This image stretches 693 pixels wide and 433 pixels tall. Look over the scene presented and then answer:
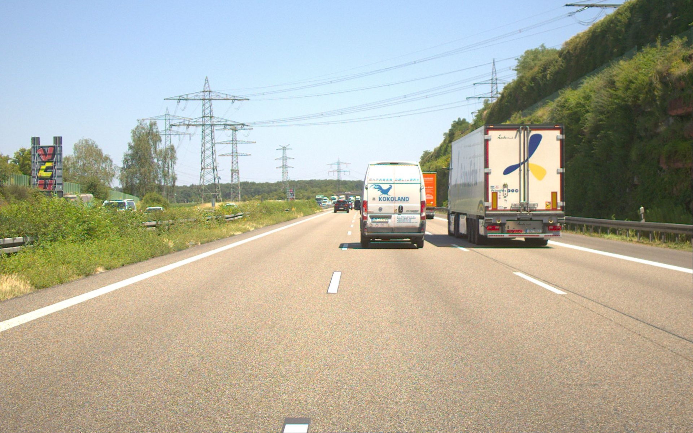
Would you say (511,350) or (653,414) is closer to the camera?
(653,414)

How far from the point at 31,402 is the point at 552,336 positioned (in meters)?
6.53

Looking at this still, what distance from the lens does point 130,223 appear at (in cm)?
3447

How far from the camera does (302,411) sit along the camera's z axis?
8739 mm

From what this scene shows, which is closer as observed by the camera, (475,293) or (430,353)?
(430,353)

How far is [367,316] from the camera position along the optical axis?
627 inches

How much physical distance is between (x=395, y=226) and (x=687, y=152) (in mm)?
21994

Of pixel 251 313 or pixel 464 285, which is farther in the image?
pixel 464 285

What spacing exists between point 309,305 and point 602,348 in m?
5.92

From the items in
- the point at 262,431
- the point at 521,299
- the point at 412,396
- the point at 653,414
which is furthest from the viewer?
the point at 521,299

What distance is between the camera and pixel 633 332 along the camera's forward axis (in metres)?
14.2

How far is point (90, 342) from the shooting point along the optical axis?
1307 cm

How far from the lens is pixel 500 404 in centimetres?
923

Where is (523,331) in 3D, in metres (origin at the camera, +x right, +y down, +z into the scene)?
(2.08, 1.37, 14.32)

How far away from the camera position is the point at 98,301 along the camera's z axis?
18.1 metres

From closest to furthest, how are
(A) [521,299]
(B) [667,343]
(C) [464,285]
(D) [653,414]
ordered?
(D) [653,414], (B) [667,343], (A) [521,299], (C) [464,285]

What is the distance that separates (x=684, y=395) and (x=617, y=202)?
5888 centimetres

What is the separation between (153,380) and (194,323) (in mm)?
4857

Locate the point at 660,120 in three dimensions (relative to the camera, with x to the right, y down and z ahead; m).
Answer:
(15.19, -4.38, 59.46)

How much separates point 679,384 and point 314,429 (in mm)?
3635

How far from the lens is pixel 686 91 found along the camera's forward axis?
57.4 meters

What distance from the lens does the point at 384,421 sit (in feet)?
27.7

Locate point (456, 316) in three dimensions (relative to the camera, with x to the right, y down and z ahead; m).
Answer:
(1.45, 1.34, 15.95)
